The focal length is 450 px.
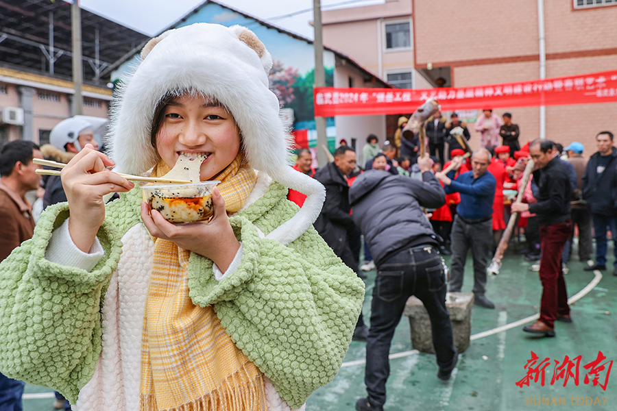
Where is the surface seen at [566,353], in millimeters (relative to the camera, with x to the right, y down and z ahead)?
(2253, 1290, 3965)

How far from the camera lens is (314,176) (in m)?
5.26

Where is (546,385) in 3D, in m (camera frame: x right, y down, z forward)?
(1.77, 1.35, 3.39)

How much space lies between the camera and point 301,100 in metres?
16.5

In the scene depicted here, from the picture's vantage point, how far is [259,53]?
1313mm

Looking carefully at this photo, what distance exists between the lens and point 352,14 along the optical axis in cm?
2364

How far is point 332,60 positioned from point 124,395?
15801 mm

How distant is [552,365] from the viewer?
12.2 feet

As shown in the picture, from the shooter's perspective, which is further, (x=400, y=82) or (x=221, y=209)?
(x=400, y=82)

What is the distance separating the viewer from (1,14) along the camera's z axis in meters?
13.8

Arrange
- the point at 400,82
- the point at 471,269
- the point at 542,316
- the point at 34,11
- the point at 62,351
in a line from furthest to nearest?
the point at 400,82 > the point at 34,11 > the point at 471,269 > the point at 542,316 > the point at 62,351

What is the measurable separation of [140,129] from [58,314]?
521 mm

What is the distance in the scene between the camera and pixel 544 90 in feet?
26.3

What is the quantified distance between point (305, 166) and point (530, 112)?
812 cm

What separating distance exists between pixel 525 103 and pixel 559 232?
14.4 feet

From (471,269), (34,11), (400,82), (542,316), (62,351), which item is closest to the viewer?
(62,351)

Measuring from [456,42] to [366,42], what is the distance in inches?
486

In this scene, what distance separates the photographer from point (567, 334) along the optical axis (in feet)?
14.4

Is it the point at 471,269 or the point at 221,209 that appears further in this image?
the point at 471,269

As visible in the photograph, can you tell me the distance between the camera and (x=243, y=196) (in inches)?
48.3

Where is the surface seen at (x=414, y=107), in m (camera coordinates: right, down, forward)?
(2.00, -1.85, 8.56)

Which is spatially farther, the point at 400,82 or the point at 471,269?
the point at 400,82

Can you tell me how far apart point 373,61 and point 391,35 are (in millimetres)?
1629
